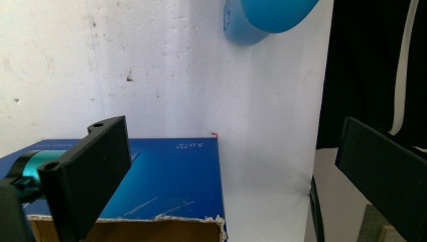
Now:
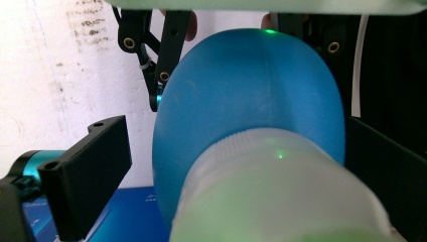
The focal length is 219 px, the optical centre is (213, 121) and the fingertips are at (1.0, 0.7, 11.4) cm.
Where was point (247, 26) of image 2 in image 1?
out of view
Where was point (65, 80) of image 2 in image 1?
[99, 14]
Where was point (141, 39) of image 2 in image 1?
out of view
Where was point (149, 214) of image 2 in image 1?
[180, 162]
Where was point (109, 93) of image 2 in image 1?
[144, 31]
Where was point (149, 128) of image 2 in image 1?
[183, 73]
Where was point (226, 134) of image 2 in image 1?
out of view
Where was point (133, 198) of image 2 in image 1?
[162, 146]
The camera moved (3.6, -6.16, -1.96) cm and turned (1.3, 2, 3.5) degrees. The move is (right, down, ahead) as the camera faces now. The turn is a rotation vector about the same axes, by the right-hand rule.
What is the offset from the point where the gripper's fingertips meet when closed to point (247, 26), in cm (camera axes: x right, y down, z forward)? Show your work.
Match in image 1: out of view, so can't triangulate
Depth by eye ~ 27.7 cm
Right of the camera = (x - centre x) * depth / focal length = (247 - 213) * 27.7 / 219 = 4.3 cm
Down from the camera = (y - centre y) * depth / focal length = (26 - 121) * 27.7 / 219 = -12.0 cm
Offset = (right, down, depth) - fingertips = (4.3, -12.0, 27.7) - (1.0, 0.7, 11.4) = (3.3, -12.7, 16.3) cm
Between the fingers? no
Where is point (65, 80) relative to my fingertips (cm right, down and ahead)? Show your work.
Match in image 1: (99, 14)
Lens distortion: small
With the camera's turn undone = (99, 14) rotated by (-1.3, -2, -3.5) degrees = (84, 25)
Disparity in y = 25 - 80 = -55 px
Pixels from centre = 25 - 121 = -96 px
Depth = (focal length * move down - pixels from centre * move ahead) / disparity = (219 * (-6.16) - (-96) * (-1.96)) / (-55) = (-1349.04 - 188.16) / (-55) = -1537.2 / (-55) = 27.9 cm
Right of the camera ~ -19.0 cm
Down from the camera ~ -5.3 cm
Offset = (right, down, depth) - fingertips = (-19.0, -5.3, 27.9) - (1.0, 0.7, 11.4) = (-20.0, -6.0, 16.5) cm
Between the fingers? no
